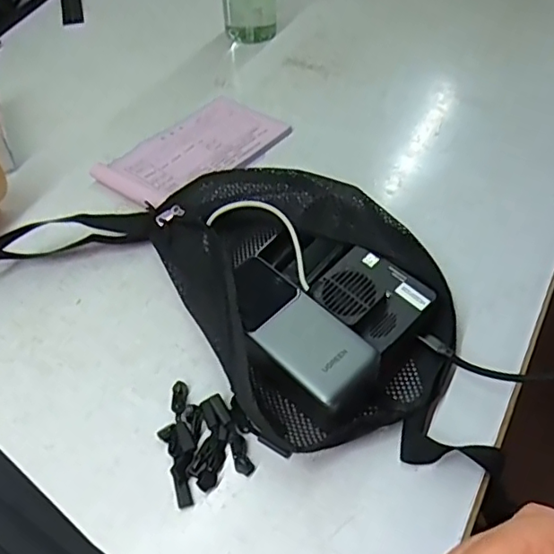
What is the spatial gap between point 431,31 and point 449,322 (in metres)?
0.78

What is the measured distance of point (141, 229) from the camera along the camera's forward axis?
19.50 inches

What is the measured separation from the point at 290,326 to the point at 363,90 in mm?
395

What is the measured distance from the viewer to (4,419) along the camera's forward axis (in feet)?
1.31

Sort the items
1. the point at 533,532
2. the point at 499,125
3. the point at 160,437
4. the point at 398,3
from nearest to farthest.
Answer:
the point at 533,532
the point at 160,437
the point at 499,125
the point at 398,3

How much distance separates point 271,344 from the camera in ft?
1.24

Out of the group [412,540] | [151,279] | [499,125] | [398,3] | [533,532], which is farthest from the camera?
[398,3]

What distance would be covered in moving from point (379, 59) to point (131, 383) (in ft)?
2.67

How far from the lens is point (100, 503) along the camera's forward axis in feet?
1.18

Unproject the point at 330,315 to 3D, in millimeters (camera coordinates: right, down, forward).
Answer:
(37, 27, 392)

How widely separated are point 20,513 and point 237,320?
0.18 meters

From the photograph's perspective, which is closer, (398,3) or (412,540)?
(412,540)

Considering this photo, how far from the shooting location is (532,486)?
1.05 metres

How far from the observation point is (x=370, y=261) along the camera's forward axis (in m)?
0.43

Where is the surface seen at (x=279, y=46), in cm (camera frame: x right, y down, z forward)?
(0.3, -30.3, 73.7)

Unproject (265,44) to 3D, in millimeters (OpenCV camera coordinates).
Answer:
(-15, -308, 744)

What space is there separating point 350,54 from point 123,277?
723mm

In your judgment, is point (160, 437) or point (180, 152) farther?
point (180, 152)

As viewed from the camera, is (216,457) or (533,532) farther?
(216,457)

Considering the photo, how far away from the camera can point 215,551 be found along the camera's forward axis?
340mm

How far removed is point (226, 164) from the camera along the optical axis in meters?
0.57

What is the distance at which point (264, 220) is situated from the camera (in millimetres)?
478

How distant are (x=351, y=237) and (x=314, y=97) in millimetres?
288
